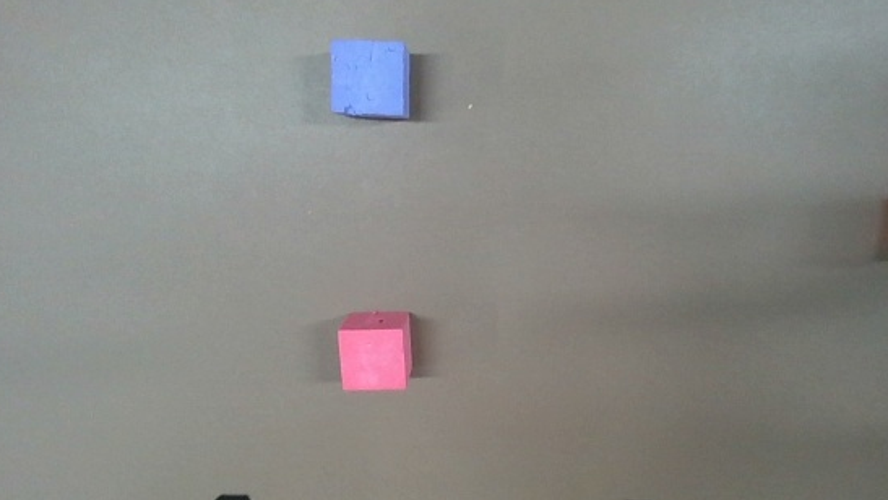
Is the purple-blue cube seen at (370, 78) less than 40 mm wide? No.
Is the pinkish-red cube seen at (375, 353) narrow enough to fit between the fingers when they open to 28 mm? No.
